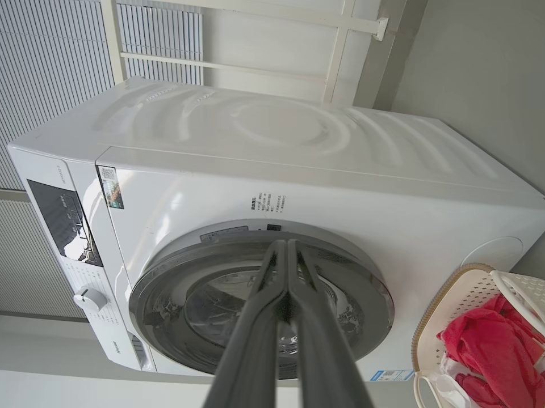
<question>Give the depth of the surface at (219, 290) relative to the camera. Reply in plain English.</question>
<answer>That's 52.1 cm.</answer>
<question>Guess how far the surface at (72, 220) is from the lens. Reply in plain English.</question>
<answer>Close to 42.6 cm.</answer>
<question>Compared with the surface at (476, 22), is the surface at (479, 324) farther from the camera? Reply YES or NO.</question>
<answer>NO</answer>
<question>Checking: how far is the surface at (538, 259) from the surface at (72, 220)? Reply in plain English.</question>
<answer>Best guess: 75.1 cm.</answer>
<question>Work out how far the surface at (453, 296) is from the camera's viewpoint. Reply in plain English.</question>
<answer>I'd say 48.7 cm.</answer>
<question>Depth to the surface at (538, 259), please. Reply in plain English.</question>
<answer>It's roughly 44.0 cm from the lens.</answer>
